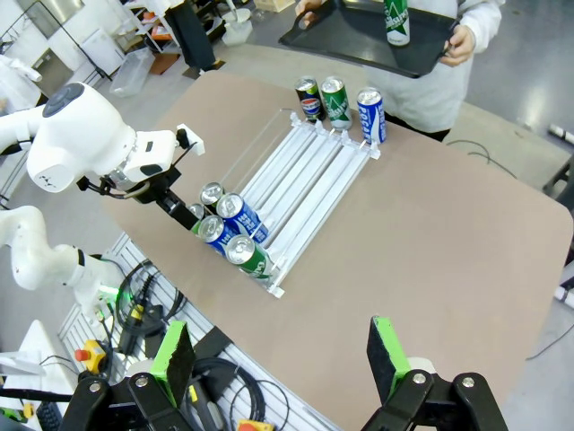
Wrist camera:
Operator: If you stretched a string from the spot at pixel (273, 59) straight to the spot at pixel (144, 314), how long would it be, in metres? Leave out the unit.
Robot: 2.275
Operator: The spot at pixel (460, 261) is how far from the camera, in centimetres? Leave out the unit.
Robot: 54.7
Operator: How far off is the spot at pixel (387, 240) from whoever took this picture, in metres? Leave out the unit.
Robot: 0.609
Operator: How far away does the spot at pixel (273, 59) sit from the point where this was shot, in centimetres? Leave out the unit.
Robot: 244.4
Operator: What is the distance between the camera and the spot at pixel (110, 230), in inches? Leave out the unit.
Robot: 85.5
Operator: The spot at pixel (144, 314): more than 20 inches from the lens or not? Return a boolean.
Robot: true
